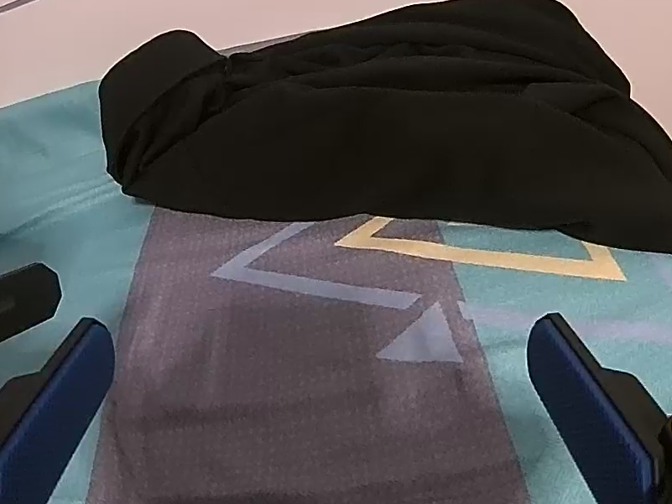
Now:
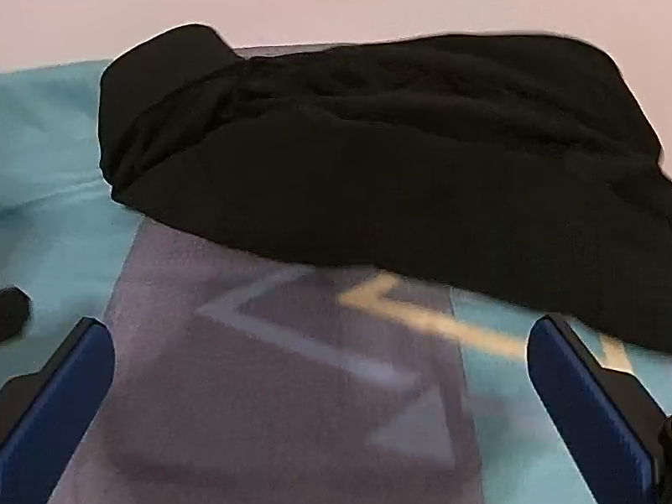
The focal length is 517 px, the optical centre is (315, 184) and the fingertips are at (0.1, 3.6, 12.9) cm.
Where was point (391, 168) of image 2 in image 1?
[368, 124]
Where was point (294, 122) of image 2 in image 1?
[276, 99]
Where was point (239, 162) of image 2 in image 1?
[233, 143]
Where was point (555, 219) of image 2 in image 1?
[525, 146]
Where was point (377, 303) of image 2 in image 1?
[373, 243]
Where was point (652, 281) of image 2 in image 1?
[630, 194]
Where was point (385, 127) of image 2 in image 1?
[358, 90]
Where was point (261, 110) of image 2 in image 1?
[246, 96]
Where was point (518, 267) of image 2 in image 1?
[500, 195]
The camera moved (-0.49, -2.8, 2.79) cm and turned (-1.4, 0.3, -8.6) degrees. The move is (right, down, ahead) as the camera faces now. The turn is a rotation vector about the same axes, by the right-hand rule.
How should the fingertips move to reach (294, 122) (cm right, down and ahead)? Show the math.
Same point in image 1: (276, 99)
Lens distortion: small
Corrected for the turn = (276, 99) rotated by (1.4, -0.3, 8.6) degrees = (287, 81)
Parallax in y = 81 - 122 = -41 px
Pixels from centre = 81 - 184 = -103 px
Depth = (focal length * move down - pixels from centre * move ahead) / parallax = (517 * (-2.8) - (-103) * 2.79) / (-41) = (-1447.6 - (-287.37)) / (-41) = -1160.23 / (-41) = 28.3 cm
Right of the camera = (x - centre x) * depth / focal length = (294 - 315) * 28.3 / 517 = -1.1 cm
Down from the camera = (y - centre y) * depth / focal length = (122 - 184) * 28.3 / 517 = -3.4 cm
From the fingertips = (right, down, depth) - fingertips = (-1.1, -3.4, 28.3) - (0.1, 3.6, 12.9) = (-1.2, -7.0, 15.4) cm
Would the fingertips close on that exact spot? no
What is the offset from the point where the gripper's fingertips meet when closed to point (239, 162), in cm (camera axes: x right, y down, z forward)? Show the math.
Same point in image 1: (233, 143)
Lens distortion: small
Corrected for the turn = (233, 143) rotated by (1.4, -0.3, 8.6) degrees = (238, 118)
Parallax in y = 118 - 162 = -44 px
Pixels from centre = 118 - 184 = -66 px
Depth = (focal length * move down - pixels from centre * move ahead) / parallax = (517 * (-2.8) - (-66) * 2.79) / (-44) = (-1447.6 - (-184.14)) / (-44) = -1263.46 / (-44) = 28.7 cm
Right of the camera = (x - centre x) * depth / focal length = (239 - 315) * 28.7 / 517 = -4.2 cm
Down from the camera = (y - centre y) * depth / focal length = (162 - 184) * 28.7 / 517 = -1.2 cm
From the fingertips = (right, down, depth) - fingertips = (-4.2, -1.2, 28.7) - (0.1, 3.6, 12.9) = (-4.3, -4.8, 15.8) cm
Would the fingertips close on that exact spot? no
